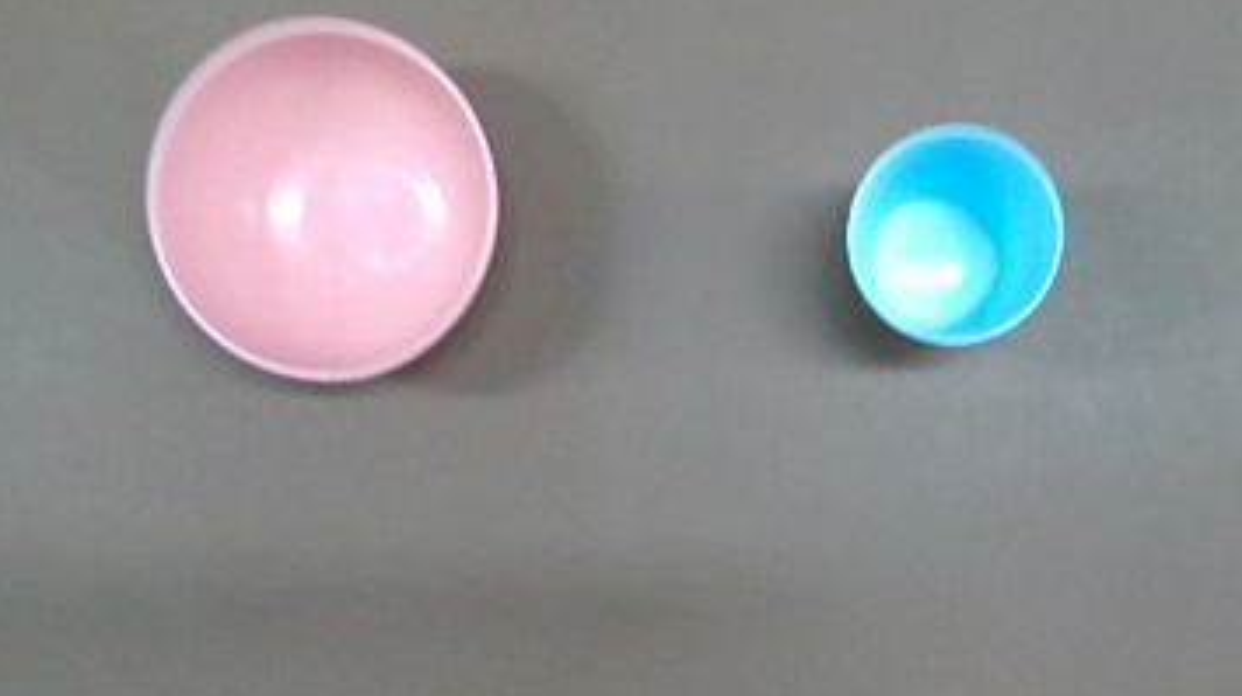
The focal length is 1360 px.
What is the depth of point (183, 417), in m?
0.573
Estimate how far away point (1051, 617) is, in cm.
57.2
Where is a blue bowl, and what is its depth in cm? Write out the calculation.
Pixel: (956, 211)
Endpoints: (955, 124), (955, 344)
Size in pixels = 344 - 124 = 220 px
Actual size: about 8.4 cm
Depth = focal length * actual size / size in pixels = 1360 * 8.4 / 220 = 51.9 cm
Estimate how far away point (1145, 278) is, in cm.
55.9
